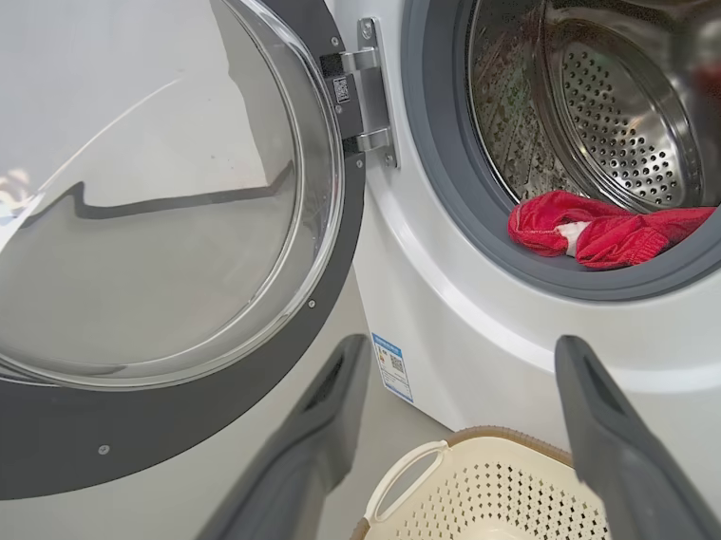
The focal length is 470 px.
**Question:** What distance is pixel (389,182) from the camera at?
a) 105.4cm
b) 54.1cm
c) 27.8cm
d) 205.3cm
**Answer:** b) 54.1cm

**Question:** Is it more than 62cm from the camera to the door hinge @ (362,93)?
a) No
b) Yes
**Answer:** a) No

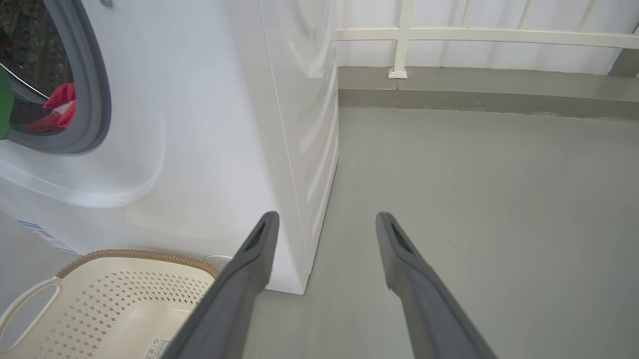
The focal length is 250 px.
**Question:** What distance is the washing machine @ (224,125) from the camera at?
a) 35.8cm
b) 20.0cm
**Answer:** b) 20.0cm

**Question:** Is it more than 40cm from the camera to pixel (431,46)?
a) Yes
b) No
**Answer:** a) Yes

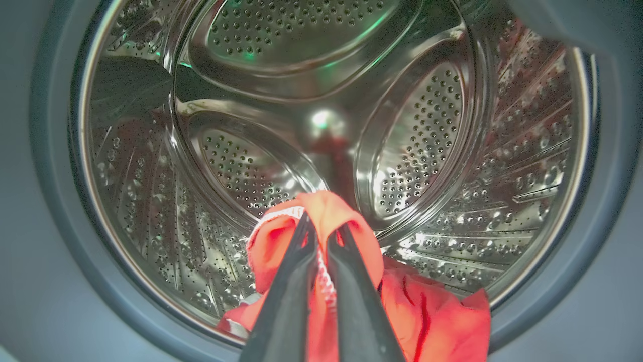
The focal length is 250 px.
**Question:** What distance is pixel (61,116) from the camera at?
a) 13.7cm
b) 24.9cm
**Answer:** a) 13.7cm

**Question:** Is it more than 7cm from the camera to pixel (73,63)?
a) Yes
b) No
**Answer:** a) Yes

